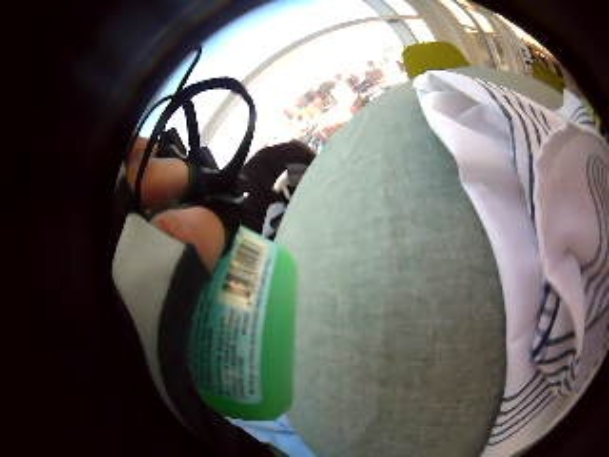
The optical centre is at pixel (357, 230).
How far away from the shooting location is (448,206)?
0.319 feet

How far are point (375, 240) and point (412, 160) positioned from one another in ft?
0.271

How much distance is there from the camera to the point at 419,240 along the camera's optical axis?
0.333ft

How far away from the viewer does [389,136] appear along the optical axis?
171mm

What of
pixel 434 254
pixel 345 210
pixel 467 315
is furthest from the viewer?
pixel 345 210

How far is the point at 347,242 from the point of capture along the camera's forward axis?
14.0 cm

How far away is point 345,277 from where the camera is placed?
4.94 inches

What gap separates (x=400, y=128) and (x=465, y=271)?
6.95 inches

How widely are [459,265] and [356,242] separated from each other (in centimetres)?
8.3

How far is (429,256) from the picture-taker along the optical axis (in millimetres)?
93

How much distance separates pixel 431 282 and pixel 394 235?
0.142 feet

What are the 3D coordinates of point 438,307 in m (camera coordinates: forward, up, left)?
(0.077, -0.046, -0.048)

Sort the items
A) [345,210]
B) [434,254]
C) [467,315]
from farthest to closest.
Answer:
[345,210]
[434,254]
[467,315]

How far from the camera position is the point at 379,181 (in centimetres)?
14.7

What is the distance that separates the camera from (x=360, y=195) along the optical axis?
15.6 cm

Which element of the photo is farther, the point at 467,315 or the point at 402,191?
the point at 402,191

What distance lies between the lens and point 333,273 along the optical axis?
5.31 inches

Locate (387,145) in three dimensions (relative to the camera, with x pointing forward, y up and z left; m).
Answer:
(0.164, 0.099, -0.036)

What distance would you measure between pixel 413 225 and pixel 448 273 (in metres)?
0.042

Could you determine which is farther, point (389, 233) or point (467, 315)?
point (389, 233)

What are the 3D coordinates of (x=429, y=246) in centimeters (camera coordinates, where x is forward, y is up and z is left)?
(9.6, -1.1, -4.8)

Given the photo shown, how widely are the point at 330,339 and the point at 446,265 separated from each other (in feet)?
0.350

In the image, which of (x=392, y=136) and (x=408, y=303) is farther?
(x=392, y=136)
